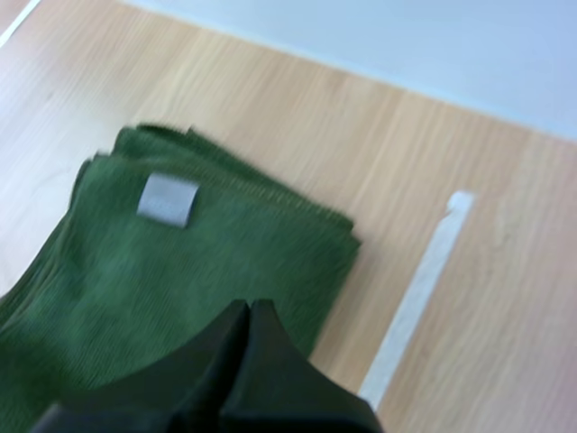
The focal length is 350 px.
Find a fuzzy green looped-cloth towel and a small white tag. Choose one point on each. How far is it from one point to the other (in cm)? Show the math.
Fuzzy green looped-cloth towel: at (121, 286), depth ≈ 20.2 cm
Small white tag: at (167, 198), depth ≈ 20.5 cm
Offset in the image plane ≈ 5.8 cm
Depth offset = 20.5 - 20.2 = 0.3 cm
Total distance = sqrt(offset in the image plane^2 + depth offset^2) = sqrt(5.8^2 + 0.3^2) = 5.8 cm
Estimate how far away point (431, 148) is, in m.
0.222
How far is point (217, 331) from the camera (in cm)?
8.8
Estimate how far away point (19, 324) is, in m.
0.208
